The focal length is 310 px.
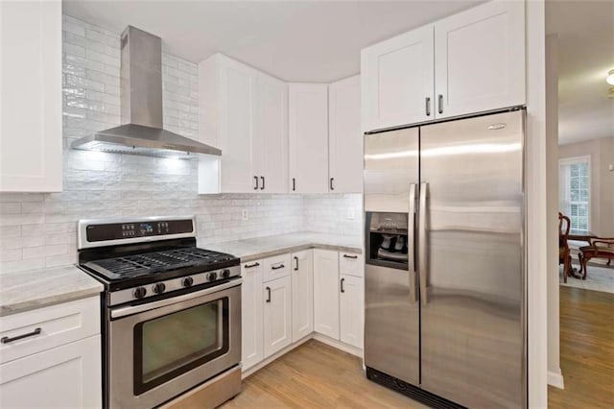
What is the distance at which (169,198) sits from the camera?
250 cm

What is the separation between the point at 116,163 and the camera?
2.20 m

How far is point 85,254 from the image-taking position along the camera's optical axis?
1.98m

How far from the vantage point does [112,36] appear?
2.17m

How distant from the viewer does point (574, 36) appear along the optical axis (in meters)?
2.36

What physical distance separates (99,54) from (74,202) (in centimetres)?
102

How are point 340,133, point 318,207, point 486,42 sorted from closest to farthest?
1. point 486,42
2. point 340,133
3. point 318,207

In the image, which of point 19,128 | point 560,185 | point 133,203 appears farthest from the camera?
point 560,185

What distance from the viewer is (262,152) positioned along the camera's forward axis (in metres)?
2.88

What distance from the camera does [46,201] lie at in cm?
189

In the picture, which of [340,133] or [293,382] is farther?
[340,133]

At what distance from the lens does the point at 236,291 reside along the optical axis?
7.00 feet

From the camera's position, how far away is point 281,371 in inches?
97.2

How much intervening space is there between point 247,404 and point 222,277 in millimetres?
875

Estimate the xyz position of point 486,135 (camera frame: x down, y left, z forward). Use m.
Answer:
(-0.40, -1.05, 1.80)

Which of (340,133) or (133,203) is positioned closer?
(133,203)

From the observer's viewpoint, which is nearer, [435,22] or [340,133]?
[435,22]

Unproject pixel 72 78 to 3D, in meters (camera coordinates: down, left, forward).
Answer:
(-0.82, 1.52, 2.00)

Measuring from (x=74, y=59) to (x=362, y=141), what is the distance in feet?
6.94

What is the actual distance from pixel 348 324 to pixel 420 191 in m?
1.36

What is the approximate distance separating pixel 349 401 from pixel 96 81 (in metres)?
2.78

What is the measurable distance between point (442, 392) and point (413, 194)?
1.28m

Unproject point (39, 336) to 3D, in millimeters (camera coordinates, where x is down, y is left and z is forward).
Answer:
(596, 1206, 1393)
